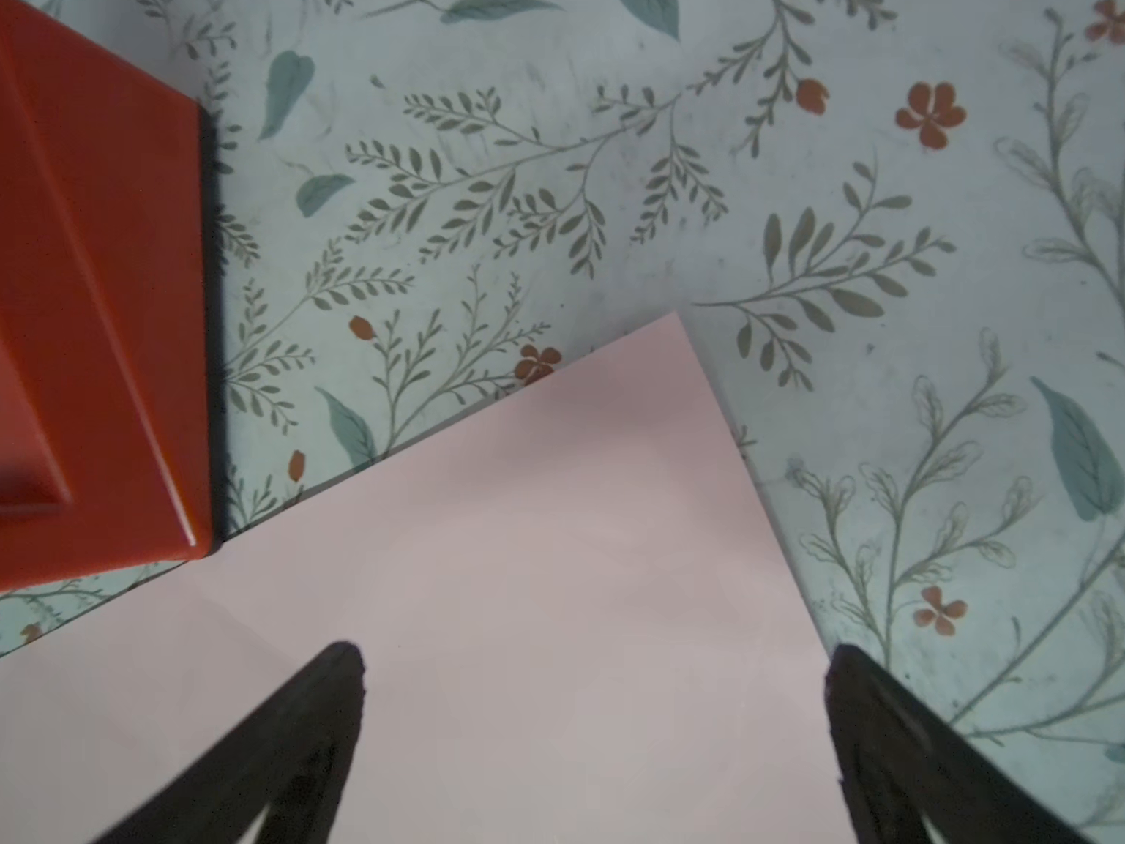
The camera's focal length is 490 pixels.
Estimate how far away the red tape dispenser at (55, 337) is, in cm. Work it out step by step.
True span ~ 14.2 cm
Edges: (55, 21), (55, 580)
Apparent span = 580 - 21 = 559 px
Depth = focal length * true span / apparent span = 490 * 14.2 / 559 = 12.4 cm
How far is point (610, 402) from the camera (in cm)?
15.0
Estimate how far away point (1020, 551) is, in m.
0.13
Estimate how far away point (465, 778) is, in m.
0.15
